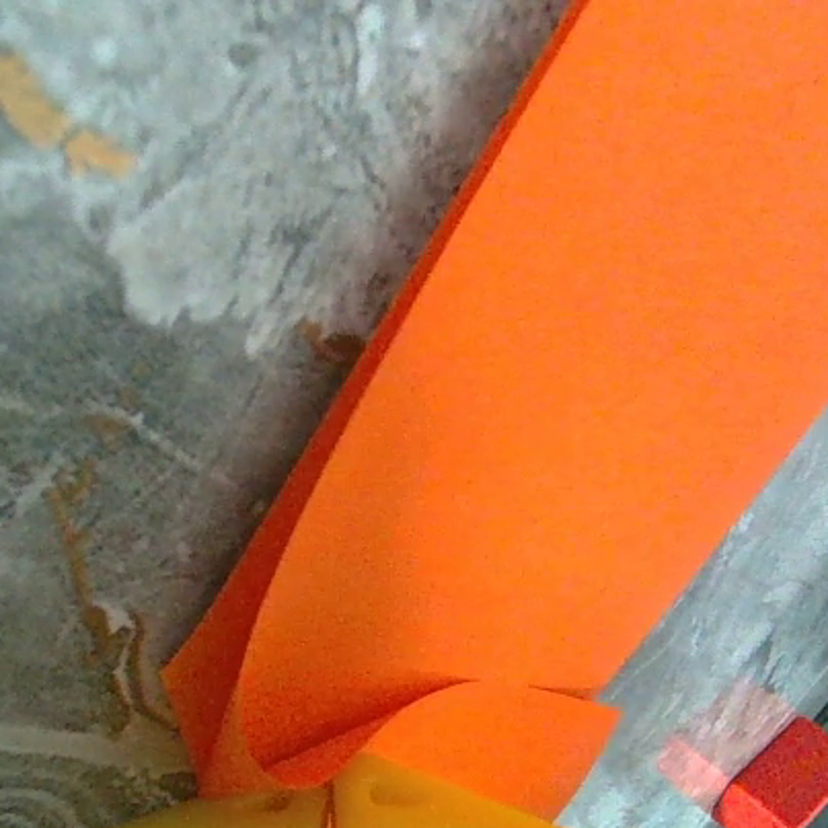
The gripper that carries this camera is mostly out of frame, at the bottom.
**Question:** what in-plane offset gets the end effector aligned with the thin bright orange paper sheet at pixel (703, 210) in the wrist cam view
(Unit: cm)
**Answer:** right 3.6 and up 6.3

**Question:** For the small red block at pixel (800, 771), what's the left/right correction for the gripper? (Unit: cm)
**Answer:** right 21.5

**Question:** How far is the small red block at pixel (800, 771) beyond where the jaws currently end, along the gripper axis? (Unit: cm)
**Answer:** 19.9

